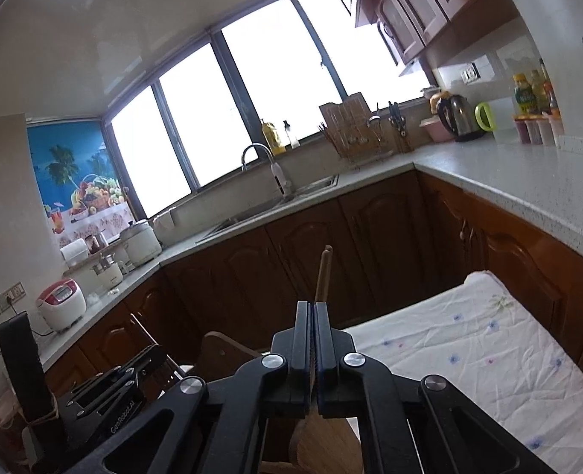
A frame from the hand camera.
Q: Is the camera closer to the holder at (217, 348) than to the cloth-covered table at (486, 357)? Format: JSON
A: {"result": true}
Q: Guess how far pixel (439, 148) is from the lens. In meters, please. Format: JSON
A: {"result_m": 1.014}
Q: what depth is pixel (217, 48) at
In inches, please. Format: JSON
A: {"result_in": 61.9}
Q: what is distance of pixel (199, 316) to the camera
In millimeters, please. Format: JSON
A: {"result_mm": 1477}
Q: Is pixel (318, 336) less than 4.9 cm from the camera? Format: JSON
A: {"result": false}
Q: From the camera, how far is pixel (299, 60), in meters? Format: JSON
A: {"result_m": 1.544}
